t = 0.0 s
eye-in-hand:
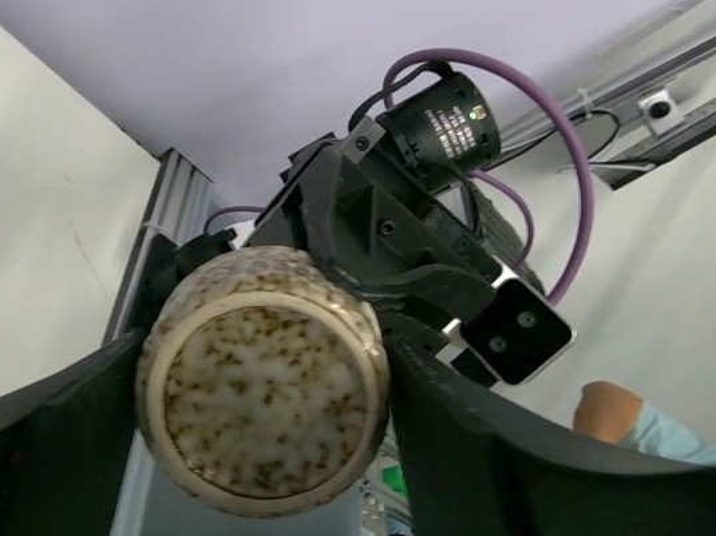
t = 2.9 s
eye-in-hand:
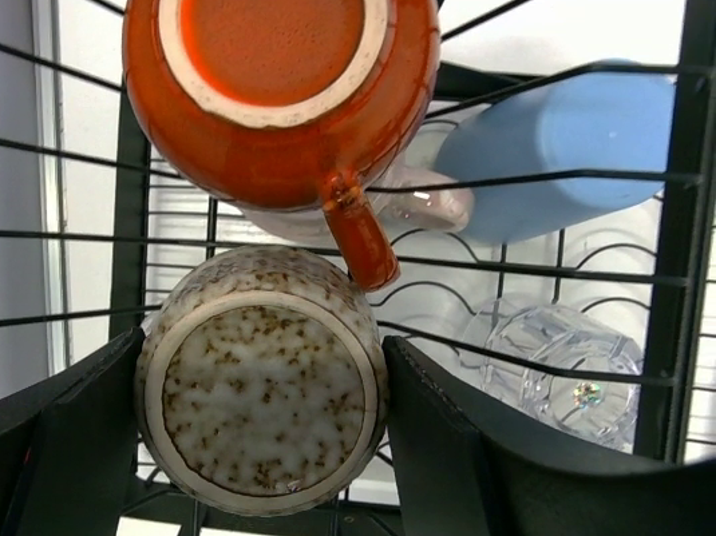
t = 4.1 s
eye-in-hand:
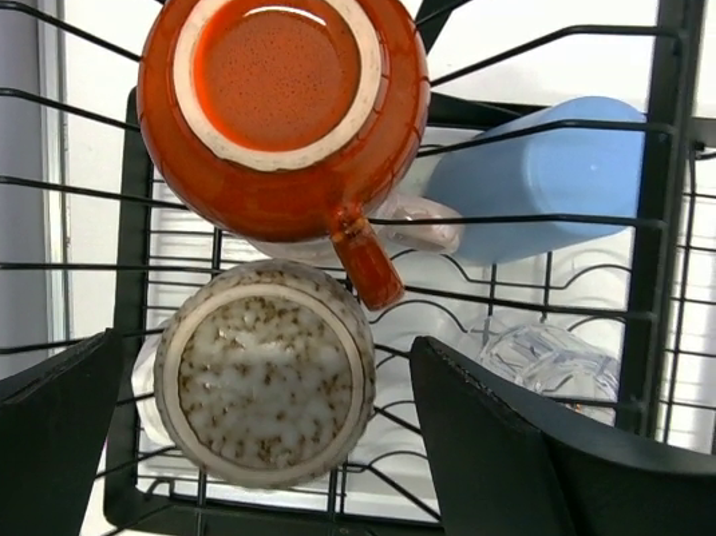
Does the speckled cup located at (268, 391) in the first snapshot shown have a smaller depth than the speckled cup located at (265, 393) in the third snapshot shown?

yep

